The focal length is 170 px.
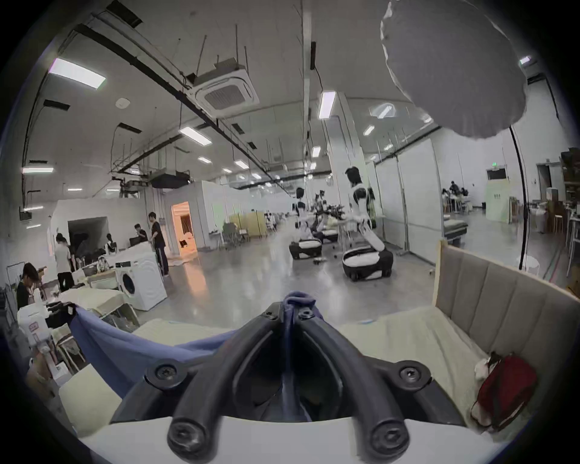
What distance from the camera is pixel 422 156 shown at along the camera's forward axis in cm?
179.7

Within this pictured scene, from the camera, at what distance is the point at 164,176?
17.109 ft

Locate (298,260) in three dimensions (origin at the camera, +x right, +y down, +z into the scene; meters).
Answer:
(0.197, 0.632, 3.763)

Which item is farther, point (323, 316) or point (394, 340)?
point (323, 316)

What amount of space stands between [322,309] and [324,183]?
6.67 m

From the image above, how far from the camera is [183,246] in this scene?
7061 mm

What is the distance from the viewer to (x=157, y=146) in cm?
358.8

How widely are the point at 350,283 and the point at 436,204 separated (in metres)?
1.65

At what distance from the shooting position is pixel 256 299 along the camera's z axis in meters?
2.30

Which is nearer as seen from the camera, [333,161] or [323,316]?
[323,316]

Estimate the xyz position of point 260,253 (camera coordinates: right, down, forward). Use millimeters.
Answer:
(-890, 651, 5097)

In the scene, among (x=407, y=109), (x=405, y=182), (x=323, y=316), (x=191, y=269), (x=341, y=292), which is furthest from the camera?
(x=407, y=109)

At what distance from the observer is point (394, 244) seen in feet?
10.46

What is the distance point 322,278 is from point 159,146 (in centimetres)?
544.9

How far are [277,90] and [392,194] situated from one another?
15.735 ft

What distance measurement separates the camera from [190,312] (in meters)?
2.00

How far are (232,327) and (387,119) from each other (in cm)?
916.2

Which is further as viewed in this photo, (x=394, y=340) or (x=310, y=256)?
(x=310, y=256)

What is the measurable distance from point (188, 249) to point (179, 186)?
294.9cm

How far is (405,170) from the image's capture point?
2351 millimetres

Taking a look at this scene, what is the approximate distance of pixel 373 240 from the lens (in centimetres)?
219.4

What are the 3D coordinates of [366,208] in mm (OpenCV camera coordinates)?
(996, -304, 2070)

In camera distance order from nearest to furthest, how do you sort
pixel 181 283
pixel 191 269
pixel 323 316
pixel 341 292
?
1. pixel 323 316
2. pixel 341 292
3. pixel 181 283
4. pixel 191 269
